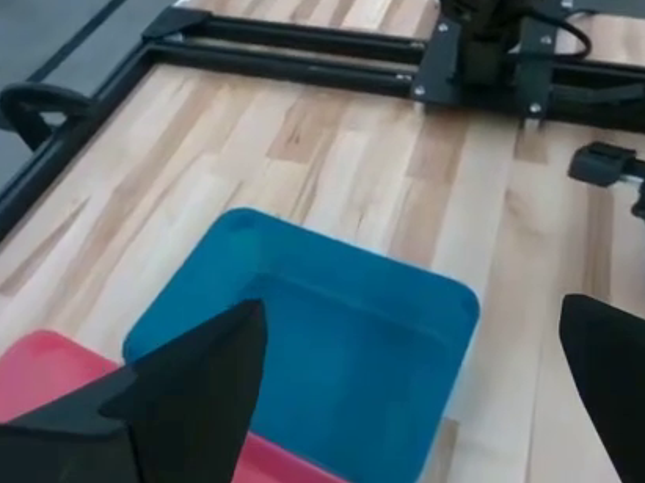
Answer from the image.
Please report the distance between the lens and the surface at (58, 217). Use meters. Approximately 0.467 meters.
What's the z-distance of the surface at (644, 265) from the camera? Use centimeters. Approximately 36.3 centimeters.
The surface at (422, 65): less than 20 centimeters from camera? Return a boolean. False
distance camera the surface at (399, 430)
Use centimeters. Approximately 32.1 centimeters.
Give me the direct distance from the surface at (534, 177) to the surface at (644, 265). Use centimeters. Approximately 11.3 centimeters.
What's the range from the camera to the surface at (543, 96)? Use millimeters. Approximately 443 millimeters.
